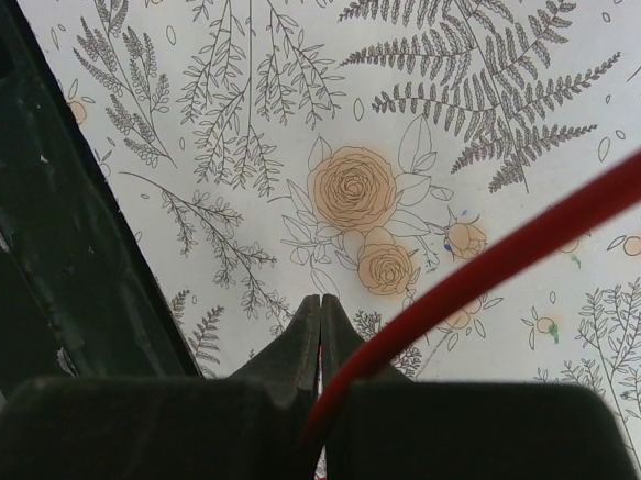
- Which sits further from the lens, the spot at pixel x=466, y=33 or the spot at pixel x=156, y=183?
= spot at pixel x=156, y=183
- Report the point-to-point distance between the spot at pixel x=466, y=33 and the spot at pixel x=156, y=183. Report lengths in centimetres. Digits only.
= 15.6
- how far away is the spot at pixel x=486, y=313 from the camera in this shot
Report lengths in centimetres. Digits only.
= 20.7
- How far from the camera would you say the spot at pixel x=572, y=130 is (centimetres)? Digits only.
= 18.1
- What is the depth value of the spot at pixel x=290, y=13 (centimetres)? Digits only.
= 18.5
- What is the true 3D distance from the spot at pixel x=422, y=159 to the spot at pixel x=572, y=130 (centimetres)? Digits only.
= 6.3
